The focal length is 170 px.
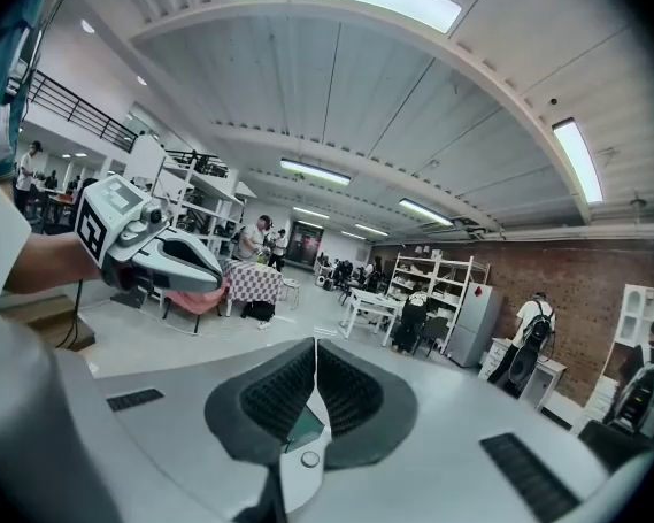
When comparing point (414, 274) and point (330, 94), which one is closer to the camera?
point (330, 94)

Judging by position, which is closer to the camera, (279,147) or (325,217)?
(279,147)

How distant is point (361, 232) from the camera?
8.996 m

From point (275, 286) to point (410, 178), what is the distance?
4340 mm

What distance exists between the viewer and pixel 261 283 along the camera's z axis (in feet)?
12.706

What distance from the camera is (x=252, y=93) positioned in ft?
7.136

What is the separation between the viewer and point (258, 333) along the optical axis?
10.741ft

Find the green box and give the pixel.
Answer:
[304,427]

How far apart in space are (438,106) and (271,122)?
3.249m

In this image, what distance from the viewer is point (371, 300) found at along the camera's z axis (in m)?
4.116

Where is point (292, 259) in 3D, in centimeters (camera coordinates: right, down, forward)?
(-184.6, -11.4, 917.2)

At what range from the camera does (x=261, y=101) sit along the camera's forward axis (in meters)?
2.388

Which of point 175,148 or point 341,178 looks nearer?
point 341,178

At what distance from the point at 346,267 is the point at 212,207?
6.590m

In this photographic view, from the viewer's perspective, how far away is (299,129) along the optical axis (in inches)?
121.83

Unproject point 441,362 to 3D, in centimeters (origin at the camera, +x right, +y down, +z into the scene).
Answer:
(311.7, 275.0, 394.1)

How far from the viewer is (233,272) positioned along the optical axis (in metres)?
3.355

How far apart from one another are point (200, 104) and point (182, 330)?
478.4cm
